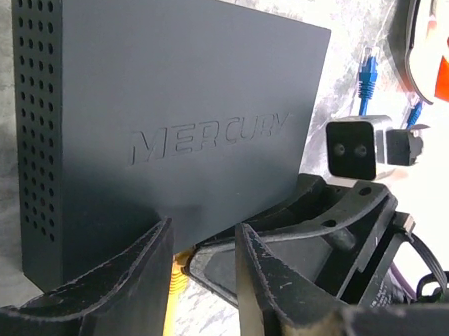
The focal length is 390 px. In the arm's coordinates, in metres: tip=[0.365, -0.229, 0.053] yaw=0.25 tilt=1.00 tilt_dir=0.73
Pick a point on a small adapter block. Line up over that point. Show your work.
Small adapter block: pixel (353, 146)
Spot straight below the gripper: (132, 199)
Offset right in the picture ≈ 0.158 m
Offset up in the picture ≈ -0.016 m (measured in the arm's xy plane; from this camera angle, the point appears above the landing spot)
Picture right, in the arm's axes = (cos(yaw), sin(yaw)) = (cos(0.25), sin(0.25)) = (0.969, 0.247)
Picture up, in the arm's axes = (-sin(yaw), cos(yaw)) = (-0.247, 0.969)
Move = offset right × picture right + offset up × picture up = 0.158 × (0.969, 0.247) + (-0.016) × (-0.247, 0.969) = (0.157, 0.024) m
Target = tip + move = (0.365, -0.229) + (0.157, 0.024) = (0.522, -0.205) m
Distance to move = √(0.157² + 0.024²) = 0.159 m
Lined up to begin with (within 0.02 m)? 0.159 ≥ 0.02, so no
